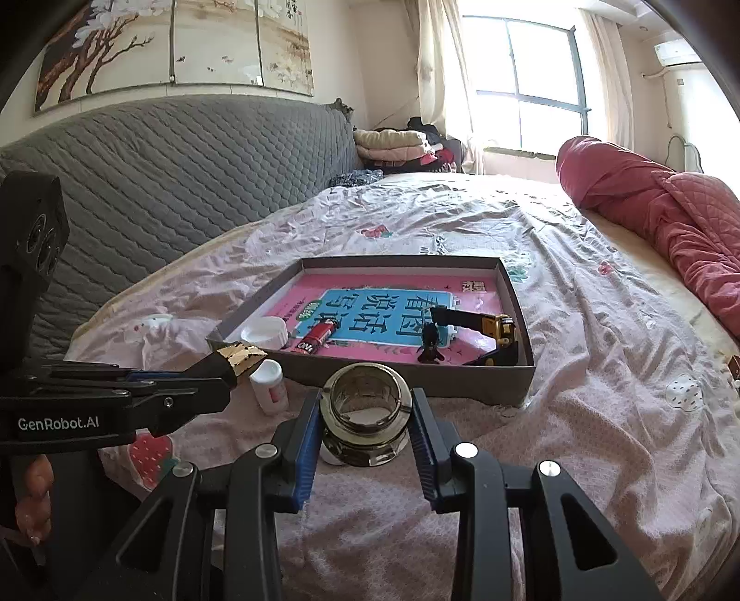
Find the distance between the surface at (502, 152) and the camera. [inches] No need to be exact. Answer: Maybe 88 in.
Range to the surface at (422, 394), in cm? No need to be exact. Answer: The surface at (422, 394) sits about 11 cm away.
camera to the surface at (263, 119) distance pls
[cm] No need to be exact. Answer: Depth: 92 cm.
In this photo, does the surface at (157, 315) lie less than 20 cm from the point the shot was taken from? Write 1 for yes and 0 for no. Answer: 0
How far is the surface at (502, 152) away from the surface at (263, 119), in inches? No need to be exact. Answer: They're about 94 in apart.
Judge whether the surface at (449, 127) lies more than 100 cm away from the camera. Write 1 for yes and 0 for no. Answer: 1
